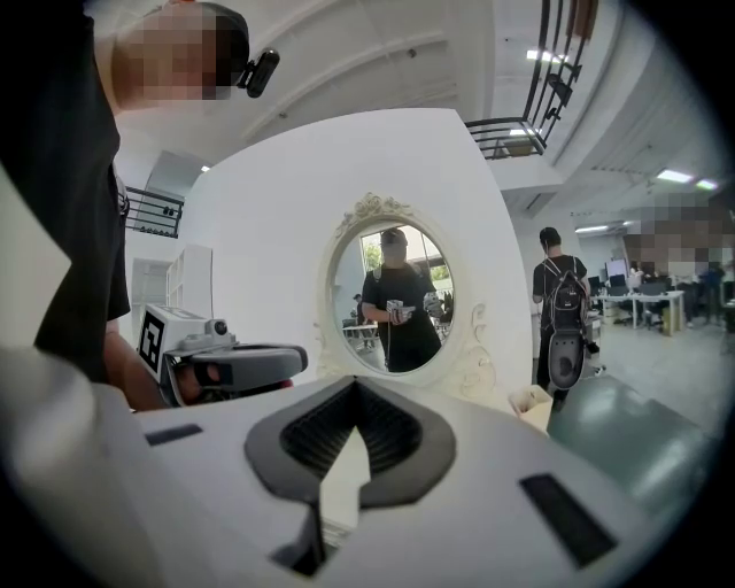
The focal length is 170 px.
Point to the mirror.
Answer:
(395, 300)

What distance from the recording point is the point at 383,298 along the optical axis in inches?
24.62

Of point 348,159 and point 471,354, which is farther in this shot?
point 348,159

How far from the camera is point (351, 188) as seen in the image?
662 mm

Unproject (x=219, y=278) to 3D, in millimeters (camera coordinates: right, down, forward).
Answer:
(-1112, -116, 1107)

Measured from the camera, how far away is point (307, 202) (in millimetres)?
756

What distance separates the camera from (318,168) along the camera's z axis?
74.7 cm

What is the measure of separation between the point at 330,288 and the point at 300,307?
17.4cm

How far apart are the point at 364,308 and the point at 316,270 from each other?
0.260 m

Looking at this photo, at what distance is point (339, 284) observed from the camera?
0.691 metres

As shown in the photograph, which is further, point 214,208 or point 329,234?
point 214,208

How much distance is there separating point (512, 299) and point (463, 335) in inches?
7.89

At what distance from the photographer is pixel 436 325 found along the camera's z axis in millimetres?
541

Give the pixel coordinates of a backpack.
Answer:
[562,309]

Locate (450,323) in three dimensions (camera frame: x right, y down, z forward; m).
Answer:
(0.276, 0.096, 0.519)

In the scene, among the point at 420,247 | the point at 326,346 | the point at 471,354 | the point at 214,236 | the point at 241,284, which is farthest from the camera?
the point at 214,236

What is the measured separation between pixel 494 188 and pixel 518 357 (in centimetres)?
57.3

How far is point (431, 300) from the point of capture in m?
0.553

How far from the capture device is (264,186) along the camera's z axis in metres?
0.925
